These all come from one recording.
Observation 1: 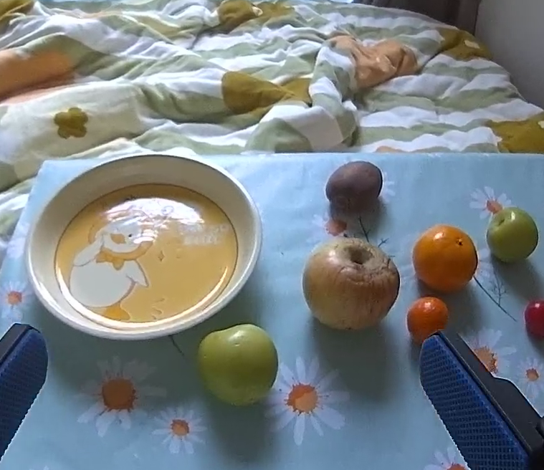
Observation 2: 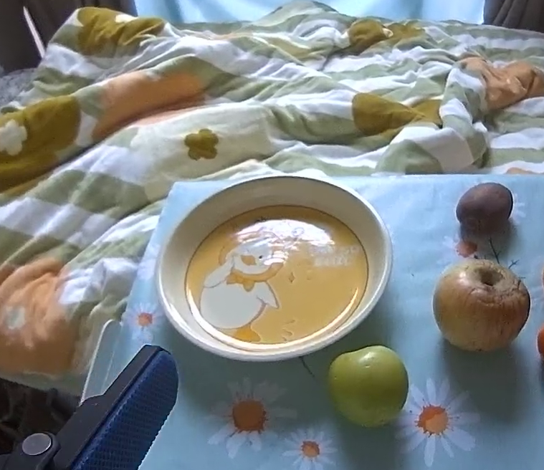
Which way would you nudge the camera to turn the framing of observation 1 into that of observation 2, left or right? left
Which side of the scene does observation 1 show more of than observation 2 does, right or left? right
